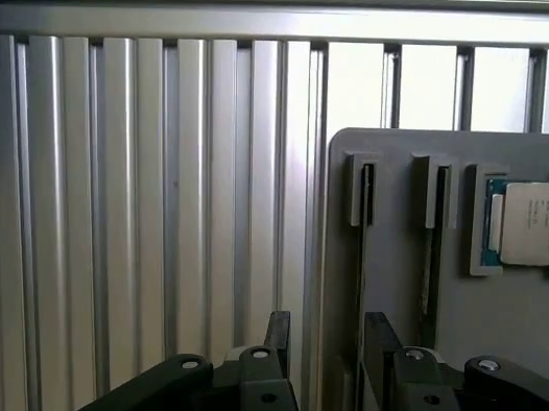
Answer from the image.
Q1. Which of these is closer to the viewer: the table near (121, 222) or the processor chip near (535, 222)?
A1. The processor chip

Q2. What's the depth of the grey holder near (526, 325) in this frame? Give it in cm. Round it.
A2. ~22cm

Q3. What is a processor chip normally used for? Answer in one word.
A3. Computing

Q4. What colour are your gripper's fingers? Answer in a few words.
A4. Black

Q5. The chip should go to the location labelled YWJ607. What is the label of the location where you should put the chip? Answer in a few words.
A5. YWJ607

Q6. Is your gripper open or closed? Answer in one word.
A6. Open

